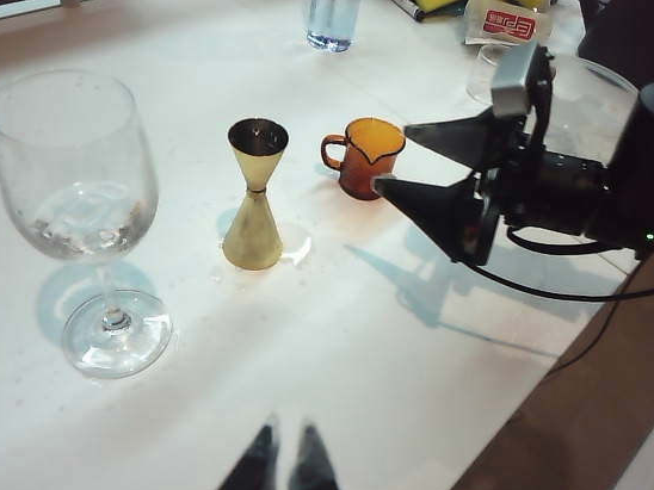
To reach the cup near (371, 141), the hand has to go right.
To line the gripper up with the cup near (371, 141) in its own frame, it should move 35mm right and 97mm down.
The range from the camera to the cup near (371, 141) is 516mm.
